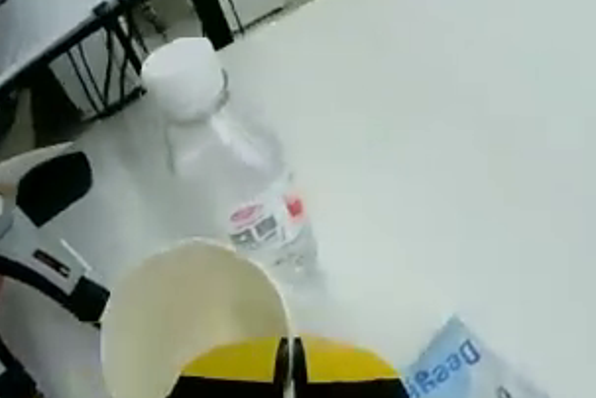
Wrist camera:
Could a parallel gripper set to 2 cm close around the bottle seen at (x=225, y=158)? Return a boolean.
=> false
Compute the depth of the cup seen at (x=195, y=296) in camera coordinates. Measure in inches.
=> Depth: 5.4 in.
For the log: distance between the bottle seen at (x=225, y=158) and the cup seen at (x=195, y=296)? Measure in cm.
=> It comes to 6.1 cm.
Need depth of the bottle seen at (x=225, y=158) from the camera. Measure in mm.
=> The camera is 176 mm from the bottle seen at (x=225, y=158).
